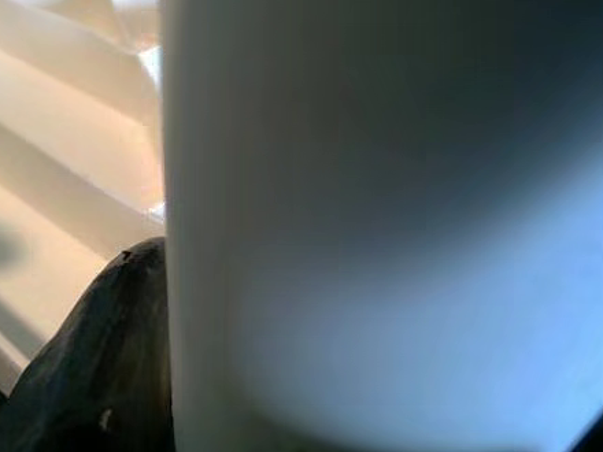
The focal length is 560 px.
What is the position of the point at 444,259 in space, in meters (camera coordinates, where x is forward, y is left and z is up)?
(0.050, -0.012, -0.003)

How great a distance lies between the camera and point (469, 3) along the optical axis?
0.041 m

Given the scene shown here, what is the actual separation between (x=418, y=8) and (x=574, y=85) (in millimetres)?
13

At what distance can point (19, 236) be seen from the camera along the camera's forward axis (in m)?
0.144

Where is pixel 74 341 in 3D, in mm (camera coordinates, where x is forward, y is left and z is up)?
(63, 27, -14)

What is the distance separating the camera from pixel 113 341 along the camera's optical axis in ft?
0.208

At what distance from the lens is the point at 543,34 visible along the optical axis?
4.2cm

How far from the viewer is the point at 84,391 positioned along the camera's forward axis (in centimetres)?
5.8

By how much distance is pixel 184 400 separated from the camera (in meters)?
0.062

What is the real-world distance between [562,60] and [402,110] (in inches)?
0.48

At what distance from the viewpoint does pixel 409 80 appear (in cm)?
4.4

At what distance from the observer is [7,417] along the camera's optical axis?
60 mm

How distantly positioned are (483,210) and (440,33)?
0.015m

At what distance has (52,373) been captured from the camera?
0.060 meters

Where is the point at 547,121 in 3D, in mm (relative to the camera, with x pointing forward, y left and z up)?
(45, -19, 8)
